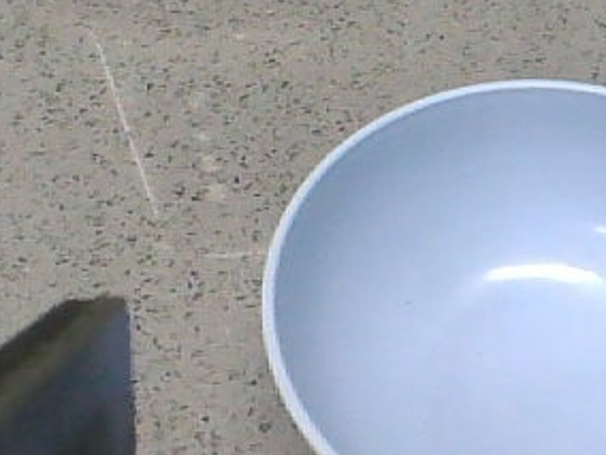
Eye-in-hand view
| closer: pixel (566, 210) or pixel (75, 377) | pixel (75, 377) |
| depth reading for pixel (301, 110) (cm) | 36.3 |
| spatial distance pixel (461, 366) to pixel (400, 300) (cm) | 2.4 |
| pixel (28, 447) vs pixel (400, 300) farther | pixel (400, 300) |
| distance pixel (75, 377) to pixel (566, 210) (cm) | 21.9 |
